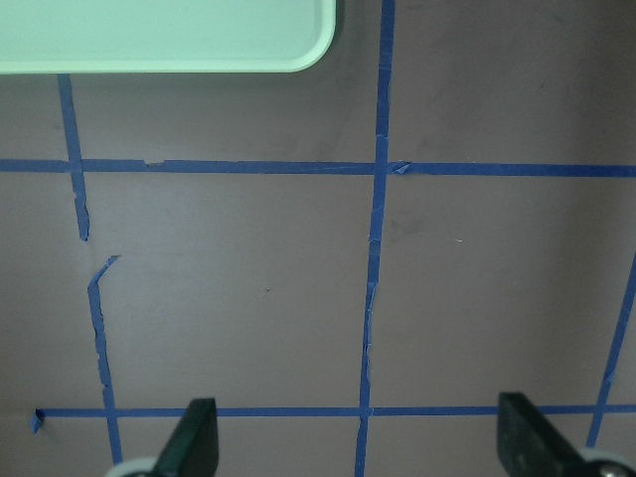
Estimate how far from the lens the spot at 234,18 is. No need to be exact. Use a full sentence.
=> The picture puts the spot at 234,18 at a depth of 33 cm.
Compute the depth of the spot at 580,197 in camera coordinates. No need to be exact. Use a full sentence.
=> The picture puts the spot at 580,197 at a depth of 39 cm.
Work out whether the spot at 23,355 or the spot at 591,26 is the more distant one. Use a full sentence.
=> Between the spot at 23,355 and the spot at 591,26, the greater distance from the camera belongs to the spot at 23,355.
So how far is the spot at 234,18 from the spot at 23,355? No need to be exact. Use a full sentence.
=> Going straight from the spot at 234,18 to the spot at 23,355 covers 35 cm.
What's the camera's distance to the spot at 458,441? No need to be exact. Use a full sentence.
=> From the look of it, the spot at 458,441 is 46 cm from the camera.
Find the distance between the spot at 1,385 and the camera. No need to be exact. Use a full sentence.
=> The scene depth at the spot at 1,385 is 42 cm.
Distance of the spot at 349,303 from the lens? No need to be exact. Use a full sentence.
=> The camera is separated from the spot at 349,303 by 41 cm.
